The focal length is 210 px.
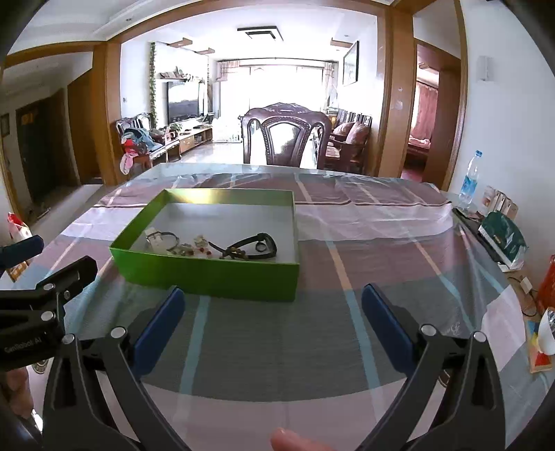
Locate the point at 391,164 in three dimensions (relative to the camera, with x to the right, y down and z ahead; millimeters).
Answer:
(1260, -660, 1979)

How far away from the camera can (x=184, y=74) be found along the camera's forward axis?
3.538m

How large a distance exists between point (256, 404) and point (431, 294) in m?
0.314

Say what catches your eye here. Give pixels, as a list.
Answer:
- green packet [504,239]
- plastic water bottle [469,182]

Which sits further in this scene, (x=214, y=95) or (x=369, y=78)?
(x=214, y=95)

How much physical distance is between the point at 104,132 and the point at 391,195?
352.3cm

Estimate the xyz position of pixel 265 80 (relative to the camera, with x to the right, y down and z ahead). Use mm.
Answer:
(-245, -3954, 4842)

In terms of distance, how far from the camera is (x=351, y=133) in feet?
8.113

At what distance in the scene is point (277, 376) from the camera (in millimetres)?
191

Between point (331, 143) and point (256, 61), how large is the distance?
398.8 cm

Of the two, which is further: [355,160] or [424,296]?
[355,160]

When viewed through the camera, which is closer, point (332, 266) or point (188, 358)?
point (188, 358)

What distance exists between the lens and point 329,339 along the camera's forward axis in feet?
0.760

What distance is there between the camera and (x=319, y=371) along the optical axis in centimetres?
19.6

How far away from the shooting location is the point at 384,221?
0.467 metres

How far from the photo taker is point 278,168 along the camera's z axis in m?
0.743

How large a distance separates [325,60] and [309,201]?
5965mm

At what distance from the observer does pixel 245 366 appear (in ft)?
0.655
